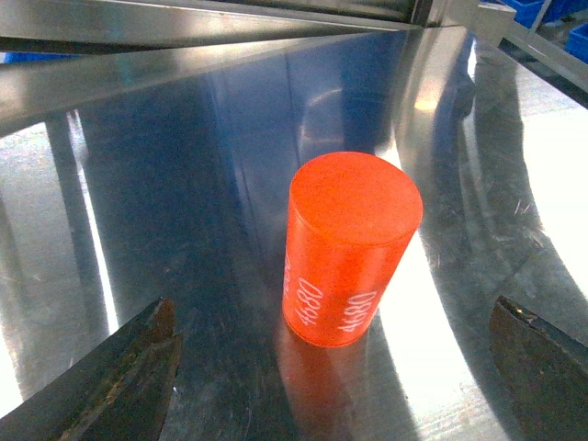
Q1. Give your best guess for how wide the small orange plastic cylinder capacitor is.
A1. 4.4 centimetres

Q2. How far into the scene is the small orange plastic cylinder capacitor, counting from the camera?
A2. 12.3 centimetres

